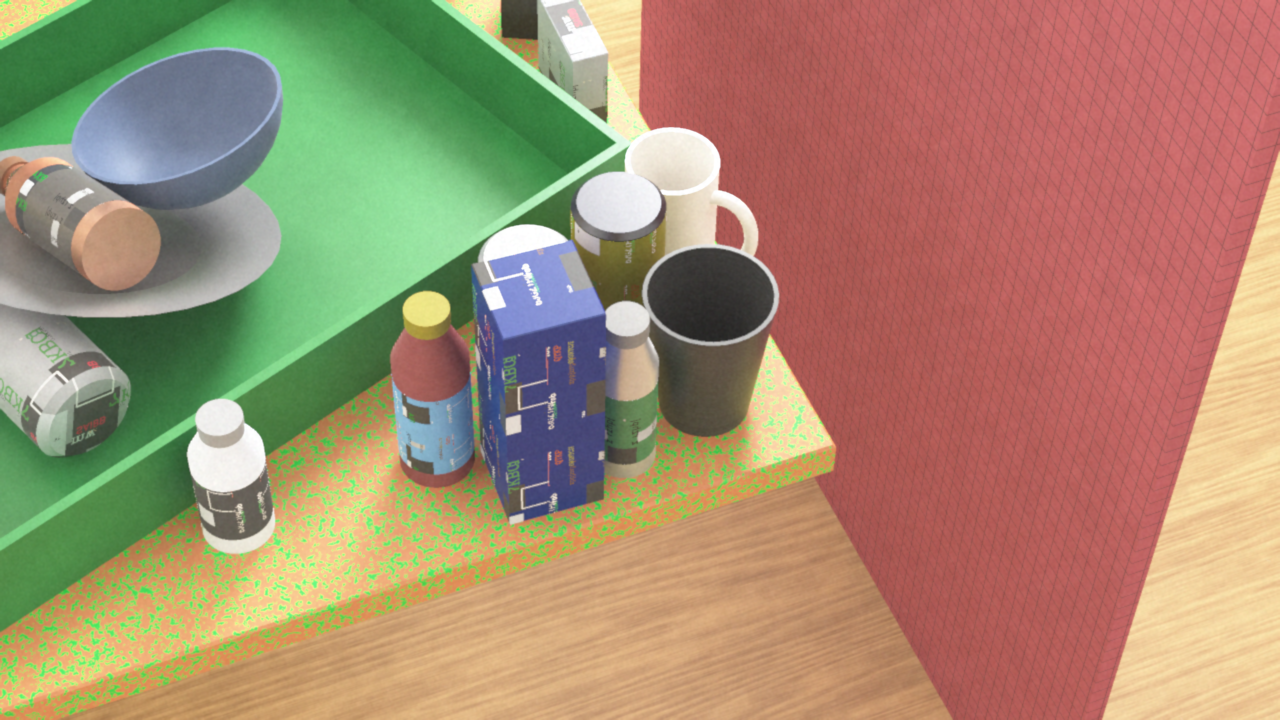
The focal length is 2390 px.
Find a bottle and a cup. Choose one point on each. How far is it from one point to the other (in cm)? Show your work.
Bottle: pixel (432, 394), depth ≈ 155.5 cm
Cup: pixel (708, 312), depth ≈ 166.6 cm
Difference across the image ≈ 19.1 cm
Depth difference = 166.6 − 155.5 = 11.1 cm
Straight-line distance = √(difference across the image² + depth difference²) = √(19.1² + 11.1²) = 22.1 cm
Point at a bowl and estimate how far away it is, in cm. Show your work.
Pixel: (182, 128)
Opposite edges: (79, 166), (282, 98)
Size in pixels = √((282 − 79)² + (166 − 98)²) = 214 px
Physical size ≈ 15.6 cm
Distance = focal length × physical size / size in pixels = 2390 × 15.6 / 214 = 174.2 cm
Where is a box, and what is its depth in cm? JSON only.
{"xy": [573, 54], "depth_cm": 180.0}
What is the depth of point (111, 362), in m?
1.62
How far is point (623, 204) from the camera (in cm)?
163.9
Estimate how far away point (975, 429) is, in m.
2.17
